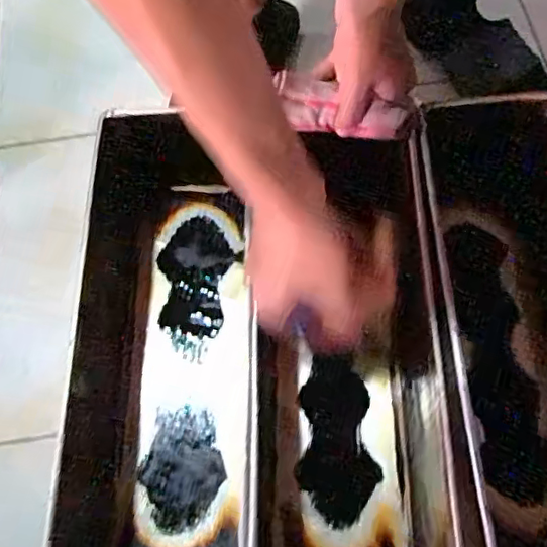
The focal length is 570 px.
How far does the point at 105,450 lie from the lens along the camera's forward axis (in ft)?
1.752

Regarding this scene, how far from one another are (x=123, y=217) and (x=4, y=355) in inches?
10.22

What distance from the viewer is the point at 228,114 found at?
0.312 metres

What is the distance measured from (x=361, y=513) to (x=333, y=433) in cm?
6.8

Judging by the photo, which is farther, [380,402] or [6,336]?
[6,336]

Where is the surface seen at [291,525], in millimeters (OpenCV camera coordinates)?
(15, 213, 509)

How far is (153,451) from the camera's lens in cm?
53.8

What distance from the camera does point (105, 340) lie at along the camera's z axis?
564 mm

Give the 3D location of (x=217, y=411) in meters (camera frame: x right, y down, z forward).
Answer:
(-0.053, 0.126, 0.547)

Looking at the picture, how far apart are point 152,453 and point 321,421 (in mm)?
157

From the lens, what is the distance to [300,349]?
555mm

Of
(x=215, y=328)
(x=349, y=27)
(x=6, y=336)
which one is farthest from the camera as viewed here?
(x=6, y=336)

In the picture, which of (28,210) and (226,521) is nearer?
(226,521)

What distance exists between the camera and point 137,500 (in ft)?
1.714

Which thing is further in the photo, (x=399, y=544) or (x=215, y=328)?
(x=215, y=328)

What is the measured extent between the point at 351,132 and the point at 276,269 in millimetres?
200

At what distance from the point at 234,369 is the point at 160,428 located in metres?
0.086

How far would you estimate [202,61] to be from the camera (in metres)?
0.296

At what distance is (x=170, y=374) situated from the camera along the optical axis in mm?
559

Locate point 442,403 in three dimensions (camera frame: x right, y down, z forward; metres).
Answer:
(0.122, 0.092, 0.424)

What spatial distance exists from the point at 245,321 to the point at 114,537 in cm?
21.8

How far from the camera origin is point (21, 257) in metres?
0.742

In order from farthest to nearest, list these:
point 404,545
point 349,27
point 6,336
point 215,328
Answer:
point 6,336, point 215,328, point 404,545, point 349,27
